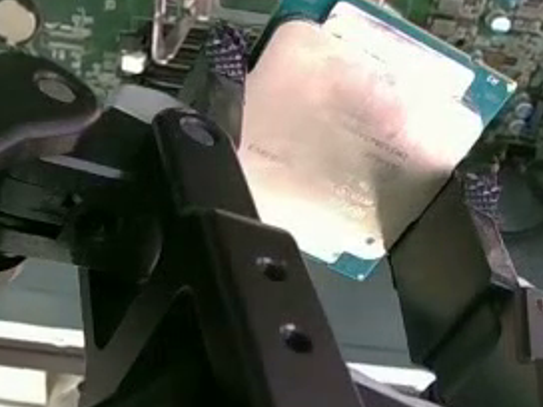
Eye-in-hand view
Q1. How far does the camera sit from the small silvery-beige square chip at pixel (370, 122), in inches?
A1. 5.5 inches

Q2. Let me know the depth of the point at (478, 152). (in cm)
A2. 37.3 centimeters

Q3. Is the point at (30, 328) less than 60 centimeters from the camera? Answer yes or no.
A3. yes

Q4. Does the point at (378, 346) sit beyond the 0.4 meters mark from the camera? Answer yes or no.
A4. no

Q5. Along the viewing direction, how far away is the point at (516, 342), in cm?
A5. 10.9 centimeters

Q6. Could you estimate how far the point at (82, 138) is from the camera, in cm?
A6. 10.7 centimeters

